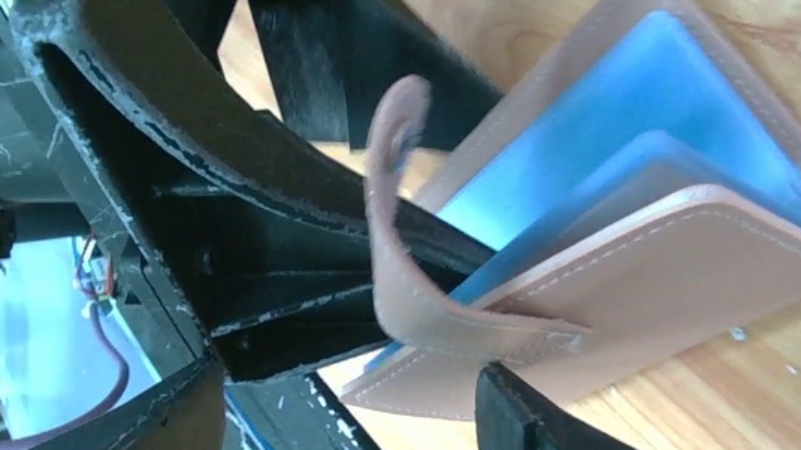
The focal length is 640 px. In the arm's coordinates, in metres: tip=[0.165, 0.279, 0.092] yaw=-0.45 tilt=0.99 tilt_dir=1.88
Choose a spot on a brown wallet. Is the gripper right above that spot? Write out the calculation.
Brown wallet: at (691, 266)
Going straight down, the gripper lands at: (379, 360)
Offset right in the image ≈ 0.062 m
Offset up in the image ≈ 0.028 m
Image right, in the arm's axes = (cos(yaw), sin(yaw)) = (cos(-0.45), sin(-0.45)) = (0.900, -0.435)
Image up, in the arm's axes = (-sin(yaw), cos(yaw)) = (0.435, 0.900)
Move = offset right * image right + offset up * image up = 0.062 * (0.900, -0.435) + 0.028 * (0.435, 0.900) = (0.068, -0.002) m
Goal = tip + move = (0.165, 0.279) + (0.068, -0.002) = (0.233, 0.277) m
Length of the move = sqrt(0.068^2 + (-0.002)^2) = 0.068 m
Lined up (within 0.02 m)? 0.068 >= 0.02, so no
